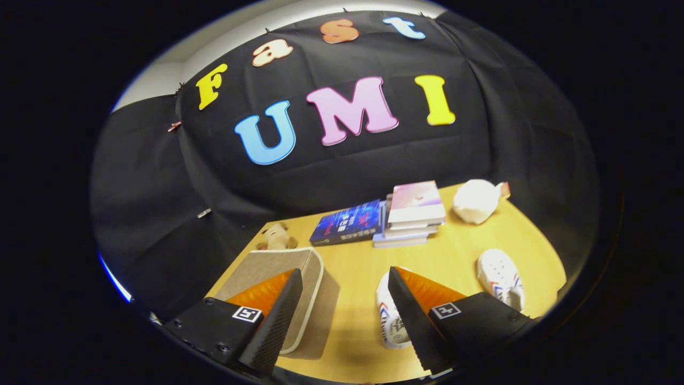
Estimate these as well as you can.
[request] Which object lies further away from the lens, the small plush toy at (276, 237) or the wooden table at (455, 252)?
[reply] small plush toy
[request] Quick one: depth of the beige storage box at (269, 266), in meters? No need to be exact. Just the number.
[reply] 0.32
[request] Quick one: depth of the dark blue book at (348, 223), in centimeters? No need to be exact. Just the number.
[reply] 61
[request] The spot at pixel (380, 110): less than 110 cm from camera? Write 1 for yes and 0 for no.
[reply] 1
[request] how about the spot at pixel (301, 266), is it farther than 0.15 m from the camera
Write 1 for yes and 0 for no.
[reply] 1
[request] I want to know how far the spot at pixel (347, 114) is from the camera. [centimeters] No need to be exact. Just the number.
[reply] 71
